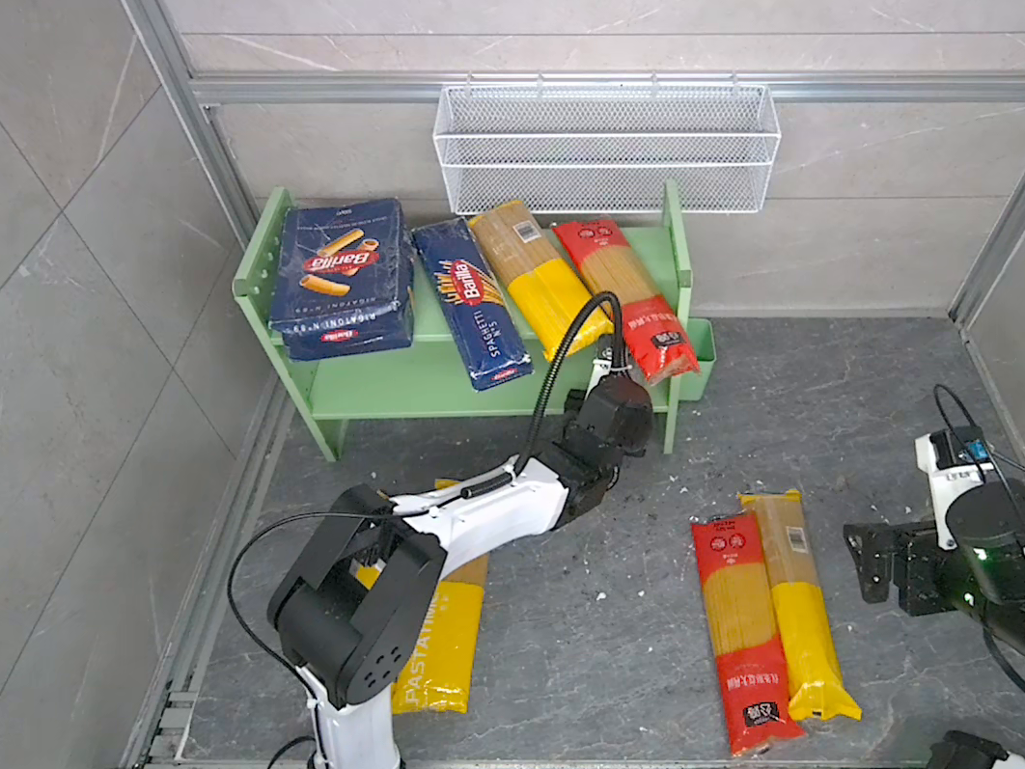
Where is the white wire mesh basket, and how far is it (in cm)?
(490, 161), 95.2 cm
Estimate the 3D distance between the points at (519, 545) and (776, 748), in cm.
39.5
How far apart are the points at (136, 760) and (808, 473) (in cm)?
93.4
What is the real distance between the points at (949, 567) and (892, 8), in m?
0.697
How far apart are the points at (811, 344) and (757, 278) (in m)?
0.145
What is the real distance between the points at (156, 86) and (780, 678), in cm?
106.0
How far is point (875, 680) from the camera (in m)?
0.847
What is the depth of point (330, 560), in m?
0.502
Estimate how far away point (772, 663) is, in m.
0.832
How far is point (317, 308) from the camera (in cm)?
77.3
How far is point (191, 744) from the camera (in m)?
0.805
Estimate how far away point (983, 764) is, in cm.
65.2
